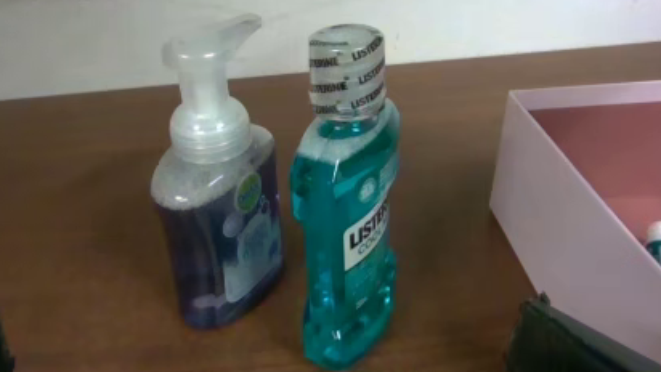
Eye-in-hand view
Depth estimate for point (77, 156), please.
47.1 centimeters.
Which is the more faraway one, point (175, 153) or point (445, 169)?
Point (445, 169).
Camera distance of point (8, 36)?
54.8 centimeters.
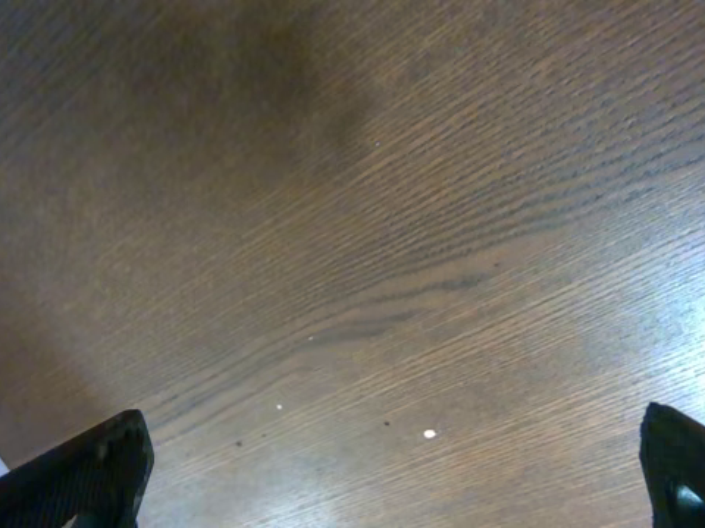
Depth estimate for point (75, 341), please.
27.5 centimeters.
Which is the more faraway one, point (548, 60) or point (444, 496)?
Point (444, 496).
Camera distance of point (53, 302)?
27.1 centimeters.
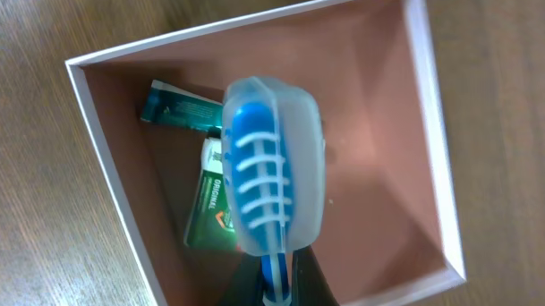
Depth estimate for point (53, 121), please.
22.5 centimeters.
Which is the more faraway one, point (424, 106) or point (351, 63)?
Point (351, 63).
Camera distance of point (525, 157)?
30.1 centimeters.
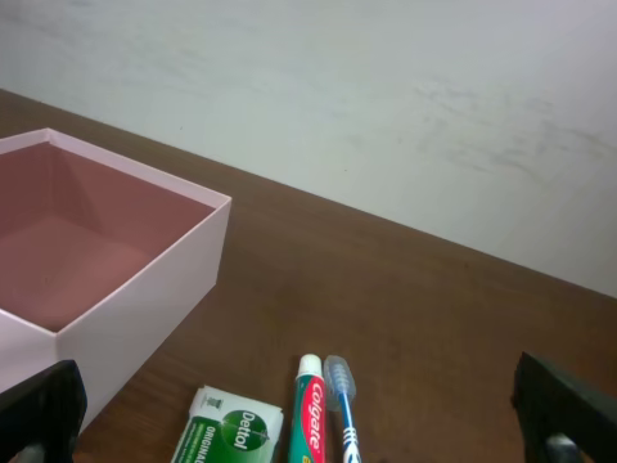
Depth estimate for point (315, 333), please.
37.2 centimeters.
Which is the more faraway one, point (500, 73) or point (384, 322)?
Point (500, 73).
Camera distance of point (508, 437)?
33.0 centimeters.
